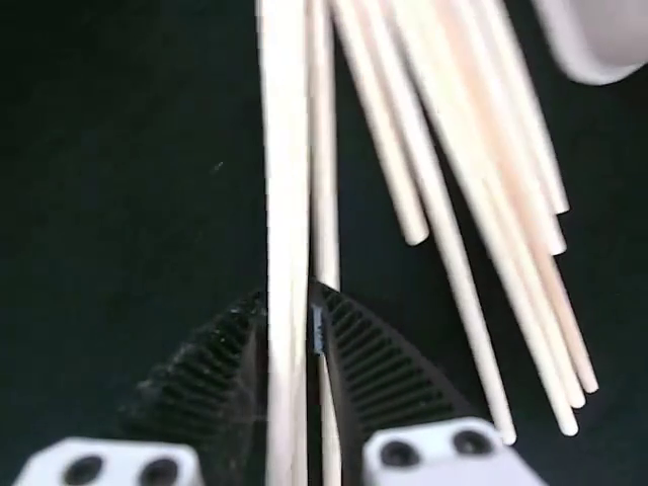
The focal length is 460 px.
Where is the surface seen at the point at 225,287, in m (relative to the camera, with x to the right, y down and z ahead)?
(-0.026, 0.014, 0.128)

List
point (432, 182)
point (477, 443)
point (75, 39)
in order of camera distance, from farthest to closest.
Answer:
point (432, 182) → point (75, 39) → point (477, 443)

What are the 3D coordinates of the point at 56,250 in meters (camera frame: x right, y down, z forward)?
(-0.066, 0.003, 0.116)

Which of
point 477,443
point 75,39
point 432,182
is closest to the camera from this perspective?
point 477,443

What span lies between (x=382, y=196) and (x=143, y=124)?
6.8 cm

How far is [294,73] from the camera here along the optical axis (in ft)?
0.39

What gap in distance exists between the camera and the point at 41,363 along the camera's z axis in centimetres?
12.0

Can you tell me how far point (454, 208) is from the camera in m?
0.14

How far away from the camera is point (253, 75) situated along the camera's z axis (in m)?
0.12

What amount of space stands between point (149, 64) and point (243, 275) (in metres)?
0.06

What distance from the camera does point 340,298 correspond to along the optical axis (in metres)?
0.12

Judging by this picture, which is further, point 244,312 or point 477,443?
point 244,312

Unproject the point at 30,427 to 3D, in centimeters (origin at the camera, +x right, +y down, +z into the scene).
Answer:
(-7.7, 5.1, 12.2)

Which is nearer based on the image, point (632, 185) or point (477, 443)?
point (477, 443)

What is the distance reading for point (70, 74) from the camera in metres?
0.11

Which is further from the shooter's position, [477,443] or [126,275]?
[126,275]

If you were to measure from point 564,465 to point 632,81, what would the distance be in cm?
14.0

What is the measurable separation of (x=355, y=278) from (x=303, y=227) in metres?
0.03

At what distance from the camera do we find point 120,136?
0.379 feet

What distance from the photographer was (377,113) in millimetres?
130

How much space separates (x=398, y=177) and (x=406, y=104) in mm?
21

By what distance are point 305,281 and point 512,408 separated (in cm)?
9.3

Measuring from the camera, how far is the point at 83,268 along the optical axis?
11.9cm
